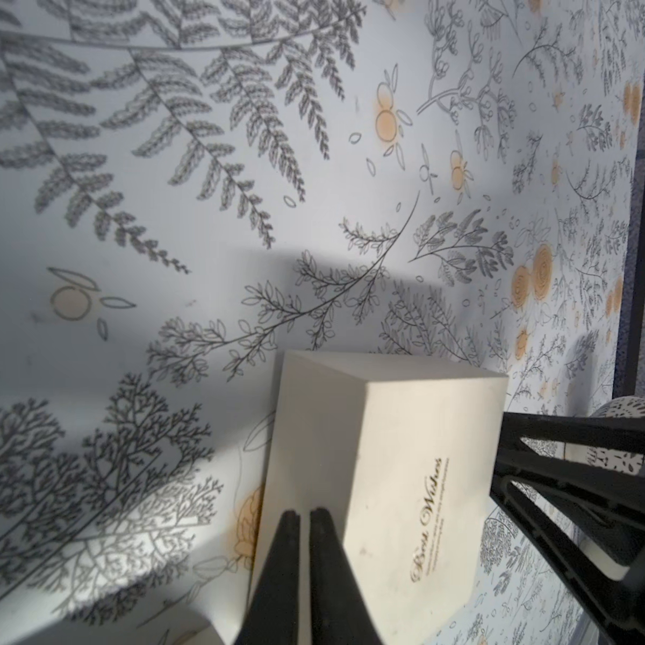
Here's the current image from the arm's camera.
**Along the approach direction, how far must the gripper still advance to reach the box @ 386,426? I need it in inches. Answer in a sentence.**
The axial distance from the jaws to the box @ 386,426 is 0.5 in.

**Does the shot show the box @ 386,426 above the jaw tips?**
Yes.

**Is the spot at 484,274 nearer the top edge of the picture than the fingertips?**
Yes.

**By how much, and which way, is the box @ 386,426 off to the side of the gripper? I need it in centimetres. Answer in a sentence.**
The left-right offset of the box @ 386,426 with respect to the end effector is 2.3 cm right.

